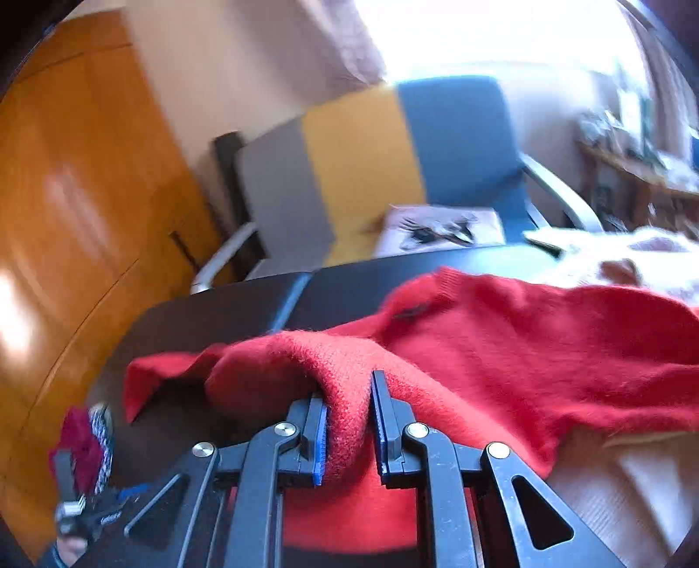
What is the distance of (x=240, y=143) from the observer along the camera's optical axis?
1.073 m

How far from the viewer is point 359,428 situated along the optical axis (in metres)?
0.090

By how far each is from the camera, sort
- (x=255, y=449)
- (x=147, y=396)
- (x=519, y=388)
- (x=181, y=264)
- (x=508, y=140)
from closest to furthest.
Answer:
(x=255, y=449) → (x=519, y=388) → (x=147, y=396) → (x=508, y=140) → (x=181, y=264)

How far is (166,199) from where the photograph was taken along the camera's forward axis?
45.44 inches

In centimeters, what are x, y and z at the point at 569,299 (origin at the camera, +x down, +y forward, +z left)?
(-0.6, 22.2, -24.3)

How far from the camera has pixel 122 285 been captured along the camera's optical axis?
93.5 centimetres

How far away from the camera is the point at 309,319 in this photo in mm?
434

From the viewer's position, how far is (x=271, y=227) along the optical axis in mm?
1156

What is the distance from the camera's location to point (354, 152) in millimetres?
850

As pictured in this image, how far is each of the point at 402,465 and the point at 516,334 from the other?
234 millimetres

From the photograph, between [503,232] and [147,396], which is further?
[503,232]

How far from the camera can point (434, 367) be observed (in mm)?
248

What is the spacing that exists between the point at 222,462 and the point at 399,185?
3.130 feet

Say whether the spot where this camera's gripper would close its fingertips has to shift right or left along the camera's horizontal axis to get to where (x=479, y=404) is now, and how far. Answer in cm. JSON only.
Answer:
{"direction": "right", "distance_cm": 11.3}

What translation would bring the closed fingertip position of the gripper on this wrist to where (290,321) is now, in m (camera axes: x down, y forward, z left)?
(-0.007, 0.319, 0.101)

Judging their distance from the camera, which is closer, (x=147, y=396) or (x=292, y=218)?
(x=147, y=396)

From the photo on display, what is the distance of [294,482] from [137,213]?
151.6 centimetres

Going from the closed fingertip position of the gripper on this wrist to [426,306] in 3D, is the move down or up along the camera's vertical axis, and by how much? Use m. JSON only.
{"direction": "up", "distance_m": 0.034}

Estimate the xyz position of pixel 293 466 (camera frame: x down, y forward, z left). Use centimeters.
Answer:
(4.6, 6.5, 1.6)

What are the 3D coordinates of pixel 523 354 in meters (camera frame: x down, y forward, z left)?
(0.049, 0.220, -0.171)

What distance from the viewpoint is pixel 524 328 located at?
9.30 inches

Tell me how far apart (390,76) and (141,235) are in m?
1.349

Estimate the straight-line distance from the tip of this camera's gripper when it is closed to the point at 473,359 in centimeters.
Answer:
16.5

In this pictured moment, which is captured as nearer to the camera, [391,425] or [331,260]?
[391,425]

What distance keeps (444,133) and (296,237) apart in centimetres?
74.3

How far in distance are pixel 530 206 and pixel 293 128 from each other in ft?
3.105

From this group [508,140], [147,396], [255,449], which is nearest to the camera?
[255,449]
